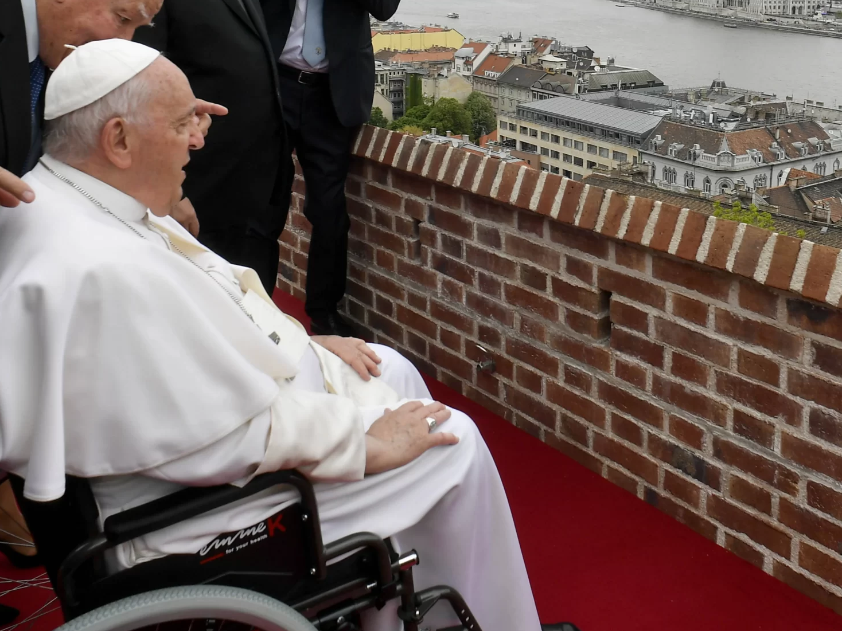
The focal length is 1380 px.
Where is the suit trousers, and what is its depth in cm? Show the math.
Pixel: (320, 184)
Edges: (311, 82), (331, 310)
Apparent span = sqrt((331 - 311)^2 + (310 - 82)^2) = 229 px
Physical span: about 79.4 cm
Distance = focal length * physical span / apparent span = 1380 * 79.4 / 229 = 478.5 cm
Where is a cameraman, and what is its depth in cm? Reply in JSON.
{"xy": [327, 55], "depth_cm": 452.4}
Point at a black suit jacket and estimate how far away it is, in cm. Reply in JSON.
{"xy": [224, 79], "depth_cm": 396.2}
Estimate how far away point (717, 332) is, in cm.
359.4
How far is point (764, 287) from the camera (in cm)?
345.3
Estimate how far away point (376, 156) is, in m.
4.739
